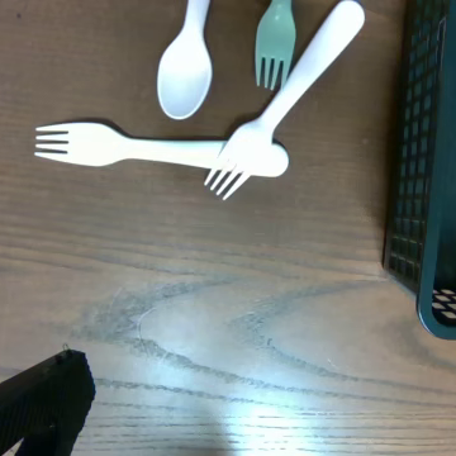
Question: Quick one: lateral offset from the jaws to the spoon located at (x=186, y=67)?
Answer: 0.057 m to the left, roughly.

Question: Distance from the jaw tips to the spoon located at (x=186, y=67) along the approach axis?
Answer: 0.206 m more.

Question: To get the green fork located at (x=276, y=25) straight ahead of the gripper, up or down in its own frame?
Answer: The gripper should go up.

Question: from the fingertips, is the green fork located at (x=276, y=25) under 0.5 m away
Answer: yes

